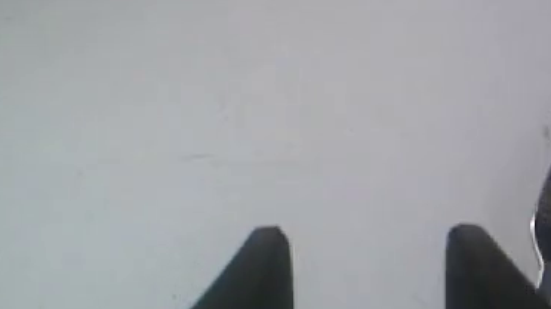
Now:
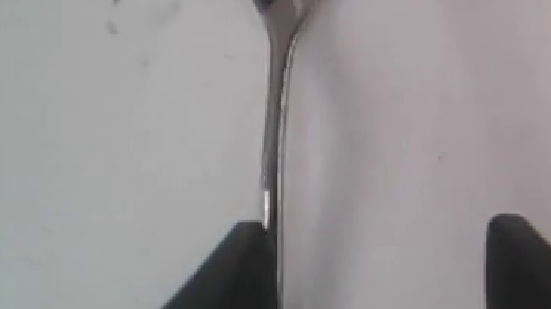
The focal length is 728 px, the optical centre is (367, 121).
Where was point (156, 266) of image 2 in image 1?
out of view
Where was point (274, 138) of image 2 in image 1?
out of view
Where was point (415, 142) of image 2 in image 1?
out of view
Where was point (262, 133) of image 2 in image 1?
out of view
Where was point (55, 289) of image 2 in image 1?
out of view
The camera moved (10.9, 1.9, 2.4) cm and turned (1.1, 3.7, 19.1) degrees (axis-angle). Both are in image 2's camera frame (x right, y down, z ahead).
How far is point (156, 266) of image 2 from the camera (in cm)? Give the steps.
In image 1: out of view, so can't triangulate
Estimated depth ≈ 20.2 cm
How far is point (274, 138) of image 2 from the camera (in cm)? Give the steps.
In image 1: out of view, so can't triangulate
Estimated depth ≈ 20.4 cm
